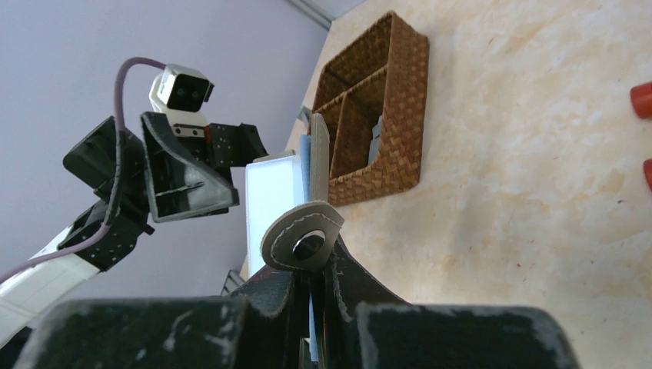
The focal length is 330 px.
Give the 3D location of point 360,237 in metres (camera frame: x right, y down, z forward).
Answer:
(0.050, 0.074, 0.491)

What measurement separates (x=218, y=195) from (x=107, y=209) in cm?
17.7

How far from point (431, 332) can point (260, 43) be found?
91.8 centimetres

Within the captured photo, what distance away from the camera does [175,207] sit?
29.8 cm

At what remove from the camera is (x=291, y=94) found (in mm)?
902

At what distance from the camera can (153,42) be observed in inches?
28.44

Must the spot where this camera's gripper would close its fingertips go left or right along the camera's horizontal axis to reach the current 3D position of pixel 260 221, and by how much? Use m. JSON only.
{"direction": "left", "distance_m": 0.040}

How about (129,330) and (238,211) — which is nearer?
(129,330)

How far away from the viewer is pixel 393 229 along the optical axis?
442mm

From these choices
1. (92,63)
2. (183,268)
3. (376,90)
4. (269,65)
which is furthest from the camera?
(269,65)

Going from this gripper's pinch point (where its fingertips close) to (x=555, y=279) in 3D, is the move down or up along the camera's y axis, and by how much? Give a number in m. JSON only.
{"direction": "down", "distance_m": 0.056}

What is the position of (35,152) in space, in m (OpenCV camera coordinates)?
(-0.559, -0.066, 0.632)

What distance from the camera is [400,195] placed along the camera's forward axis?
0.45 m

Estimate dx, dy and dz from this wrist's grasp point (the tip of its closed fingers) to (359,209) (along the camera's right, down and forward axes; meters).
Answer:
(0.055, 0.014, 0.364)

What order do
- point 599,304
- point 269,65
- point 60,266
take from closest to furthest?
point 599,304 → point 60,266 → point 269,65

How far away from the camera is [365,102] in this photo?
52.3 cm

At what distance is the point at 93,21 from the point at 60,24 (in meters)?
0.06

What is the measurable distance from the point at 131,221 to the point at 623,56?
510 mm

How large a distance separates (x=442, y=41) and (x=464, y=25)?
3.7 cm

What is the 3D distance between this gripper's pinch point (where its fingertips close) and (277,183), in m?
0.08

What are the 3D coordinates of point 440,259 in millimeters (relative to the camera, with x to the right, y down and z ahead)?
(127, 80, 367)

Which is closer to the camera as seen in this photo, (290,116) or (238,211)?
(238,211)

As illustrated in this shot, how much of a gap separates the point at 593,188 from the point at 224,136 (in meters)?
0.35

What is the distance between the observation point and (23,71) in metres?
0.62

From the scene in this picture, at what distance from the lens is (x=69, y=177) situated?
0.66 meters

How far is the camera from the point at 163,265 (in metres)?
0.77

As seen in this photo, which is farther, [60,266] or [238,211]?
[238,211]
